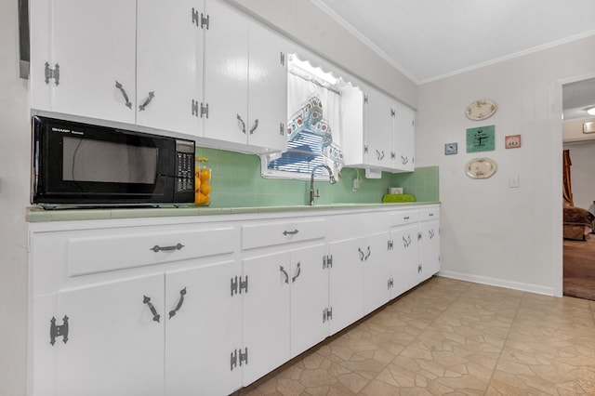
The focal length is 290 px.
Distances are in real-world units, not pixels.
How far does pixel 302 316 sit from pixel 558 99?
329 centimetres

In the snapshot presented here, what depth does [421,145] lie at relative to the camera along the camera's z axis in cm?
373

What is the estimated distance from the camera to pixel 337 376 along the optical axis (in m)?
1.60

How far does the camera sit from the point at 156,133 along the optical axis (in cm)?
151

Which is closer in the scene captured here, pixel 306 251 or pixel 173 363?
pixel 173 363

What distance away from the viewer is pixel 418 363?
173 centimetres

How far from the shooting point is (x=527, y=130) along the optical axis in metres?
3.02

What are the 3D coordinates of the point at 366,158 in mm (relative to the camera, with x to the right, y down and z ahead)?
(686, -391, 2844)

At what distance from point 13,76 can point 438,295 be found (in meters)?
3.49

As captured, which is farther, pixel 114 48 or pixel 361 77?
pixel 361 77

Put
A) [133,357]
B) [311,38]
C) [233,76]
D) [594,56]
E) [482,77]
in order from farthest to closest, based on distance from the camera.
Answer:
[482,77] → [594,56] → [311,38] → [233,76] → [133,357]

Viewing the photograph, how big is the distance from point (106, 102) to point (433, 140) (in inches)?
138

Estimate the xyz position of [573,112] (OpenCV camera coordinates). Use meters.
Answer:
(5.32, -1.64, 5.54)

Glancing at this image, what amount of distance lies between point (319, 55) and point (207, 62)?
3.43 ft

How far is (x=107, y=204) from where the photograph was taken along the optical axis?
112cm

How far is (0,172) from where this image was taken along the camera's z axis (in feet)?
3.97

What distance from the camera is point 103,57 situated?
4.04 feet

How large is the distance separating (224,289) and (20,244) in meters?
0.89

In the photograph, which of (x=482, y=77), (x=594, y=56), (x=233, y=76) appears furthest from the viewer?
(x=482, y=77)

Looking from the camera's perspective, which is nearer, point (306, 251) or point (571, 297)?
point (306, 251)

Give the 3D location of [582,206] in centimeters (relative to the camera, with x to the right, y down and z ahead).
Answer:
(697, 22, 703)

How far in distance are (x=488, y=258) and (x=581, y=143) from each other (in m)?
6.21

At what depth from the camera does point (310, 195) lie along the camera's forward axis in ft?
8.24
